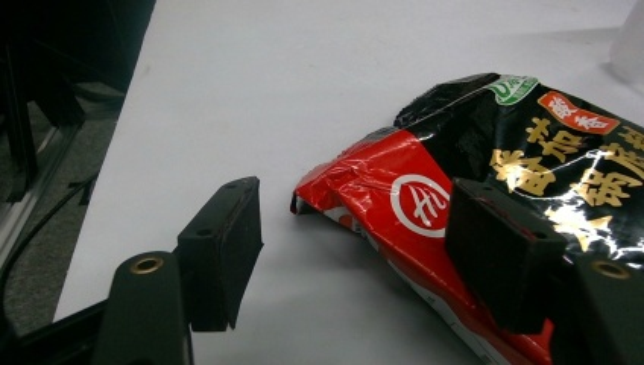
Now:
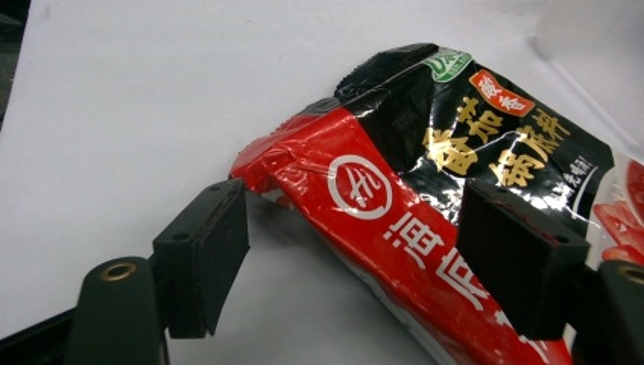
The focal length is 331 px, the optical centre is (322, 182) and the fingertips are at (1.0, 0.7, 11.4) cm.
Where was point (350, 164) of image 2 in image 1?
[414, 183]
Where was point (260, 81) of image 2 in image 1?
[322, 115]
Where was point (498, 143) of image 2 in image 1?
[579, 163]
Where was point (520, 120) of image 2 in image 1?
[603, 138]
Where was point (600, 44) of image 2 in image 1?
out of view
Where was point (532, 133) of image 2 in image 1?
[620, 150]
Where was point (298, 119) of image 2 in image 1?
[359, 145]
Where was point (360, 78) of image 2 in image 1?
[420, 107]
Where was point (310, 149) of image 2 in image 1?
[373, 167]
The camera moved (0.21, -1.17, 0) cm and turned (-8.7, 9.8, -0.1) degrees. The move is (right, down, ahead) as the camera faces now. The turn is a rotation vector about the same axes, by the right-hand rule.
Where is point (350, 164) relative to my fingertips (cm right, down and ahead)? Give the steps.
Same point in image 1: (414, 183)
Lens distortion: small
With the camera's turn undone = (414, 183) rotated by (8.7, -9.8, 0.1) degrees = (356, 133)
Shift in y = 133 - 164 = -31 px
Pixels from centre = 133 - 182 = -49 px
Depth = (focal length * move down - pixels from centre * move ahead) / shift = (331 * (-1.17) - (-49) * 0) / (-31) = (-387.27 - 0) / (-31) = -387.27 / (-31) = 12.5 cm
Right of the camera = (x - centre x) * depth / focal length = (350 - 322) * 12.5 / 331 = 1.1 cm
Down from the camera = (y - centre y) * depth / focal length = (164 - 182) * 12.5 / 331 = -0.7 cm
From the fingertips = (right, down, depth) - fingertips = (1.1, -0.7, 12.5) - (1.0, 0.7, 11.4) = (0.1, -1.4, 1.1) cm
Is that point where the fingertips would close? no
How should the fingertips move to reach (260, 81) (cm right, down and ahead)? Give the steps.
Same point in image 1: (322, 115)
Lens distortion: small
With the camera's turn undone = (322, 115) rotated by (8.7, -9.8, 0.1) degrees = (264, 59)
Shift in y = 59 - 81 = -22 px
Pixels from centre = 59 - 182 = -123 px
Depth = (focal length * move down - pixels from centre * move ahead) / shift = (331 * (-1.17) - (-123) * 0) / (-22) = (-387.27 - 0) / (-22) = -387.27 / (-22) = 17.6 cm
Right of the camera = (x - centre x) * depth / focal length = (260 - 322) * 17.6 / 331 = -3.3 cm
Down from the camera = (y - centre y) * depth / focal length = (81 - 182) * 17.6 / 331 = -5.4 cm
From the fingertips = (right, down, depth) - fingertips = (-3.3, -5.4, 17.6) - (1.0, 0.7, 11.4) = (-4.3, -6.1, 6.2) cm
Is that point where the fingertips would close? no
